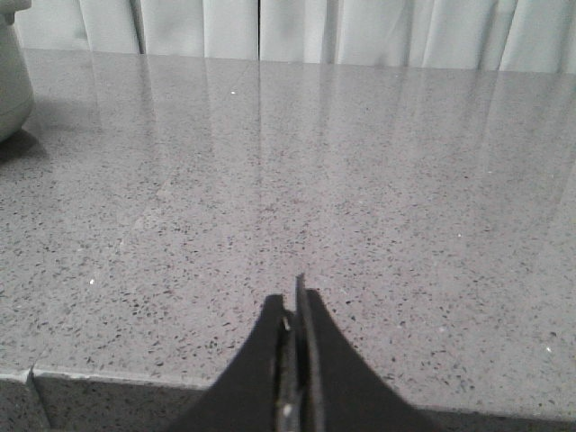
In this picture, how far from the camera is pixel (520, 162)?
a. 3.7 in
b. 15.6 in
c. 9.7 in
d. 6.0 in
b.
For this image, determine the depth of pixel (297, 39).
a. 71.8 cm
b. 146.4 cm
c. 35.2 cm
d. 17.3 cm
a.
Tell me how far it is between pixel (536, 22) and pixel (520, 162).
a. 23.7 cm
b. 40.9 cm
b.
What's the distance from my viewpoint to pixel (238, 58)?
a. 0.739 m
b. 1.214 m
a.
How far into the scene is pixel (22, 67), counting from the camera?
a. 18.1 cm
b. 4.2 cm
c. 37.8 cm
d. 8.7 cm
c.
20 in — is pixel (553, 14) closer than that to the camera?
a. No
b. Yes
a.
